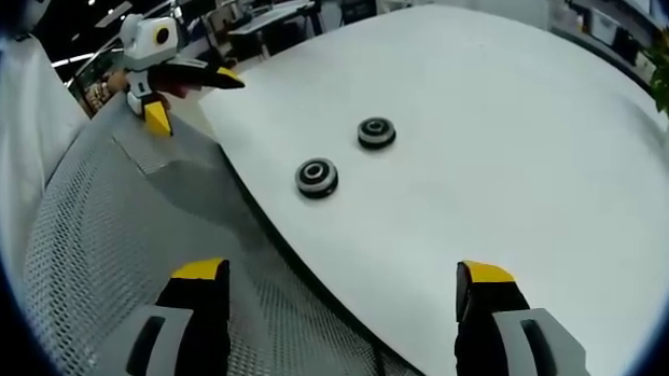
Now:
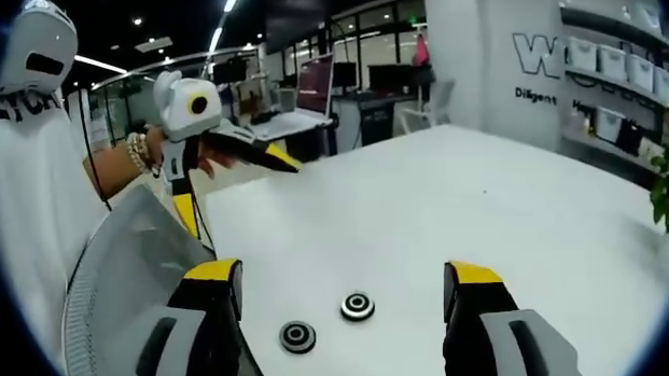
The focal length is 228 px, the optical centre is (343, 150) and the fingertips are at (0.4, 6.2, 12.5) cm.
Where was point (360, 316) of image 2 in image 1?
[379, 142]
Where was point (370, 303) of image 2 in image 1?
[389, 128]
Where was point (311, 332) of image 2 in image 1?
[330, 167]
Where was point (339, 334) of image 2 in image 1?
[358, 170]
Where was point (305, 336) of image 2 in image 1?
[324, 172]
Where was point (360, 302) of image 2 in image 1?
[378, 126]
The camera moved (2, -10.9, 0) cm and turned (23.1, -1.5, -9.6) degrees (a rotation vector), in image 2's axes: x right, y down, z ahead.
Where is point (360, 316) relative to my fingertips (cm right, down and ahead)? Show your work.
In image 1: (379, 142)
Lens distortion: too large to triangulate
Depth ≈ 22.8 cm
Right of the camera ≈ 2.1 cm
Down from the camera ≈ 20.5 cm
Offset = (right, down, depth) - fingertips = (2.1, 20.5, 22.8) - (0.4, 6.2, 12.5) = (1.7, 14.3, 10.3) cm
If I closed now, would that point be between the fingertips? no
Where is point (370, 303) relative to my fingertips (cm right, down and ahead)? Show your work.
In image 1: (389, 128)
Lens distortion: too large to triangulate
Depth ≈ 24.1 cm
Right of the camera ≈ 3.4 cm
Down from the camera ≈ 19.3 cm
Offset = (right, down, depth) - fingertips = (3.4, 19.3, 24.1) - (0.4, 6.2, 12.5) = (3.0, 13.1, 11.6) cm
If I closed now, would that point be between the fingertips? no
